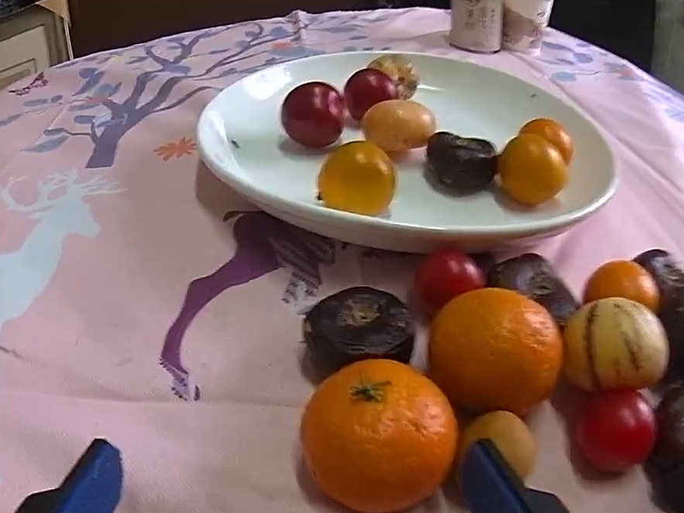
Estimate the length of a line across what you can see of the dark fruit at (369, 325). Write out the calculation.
True size ~ 4.0 cm
Endpoints: (303, 335), (413, 320)
Size in the image = sqrt((413 - 303)**2 + (335 - 320)**2) = 111 px
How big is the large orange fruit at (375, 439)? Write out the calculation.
True size ~ 4.3 cm
Endpoints: (324, 491), (432, 382)
Size in the image = sqrt((432 - 324)**2 + (491 - 382)**2) = 153 px
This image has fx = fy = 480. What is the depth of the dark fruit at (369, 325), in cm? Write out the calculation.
Distance from the camera = focal length * true size / size in the image = 480 * 4.0 / 111 = 17.3 cm
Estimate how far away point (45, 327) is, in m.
0.20
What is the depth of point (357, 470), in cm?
12.0
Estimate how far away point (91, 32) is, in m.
1.00
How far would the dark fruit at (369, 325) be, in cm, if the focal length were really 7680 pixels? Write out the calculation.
Distance from the camera = focal length * true size / size in the image = 7680 * 4.0 / 111 = 276.8 cm
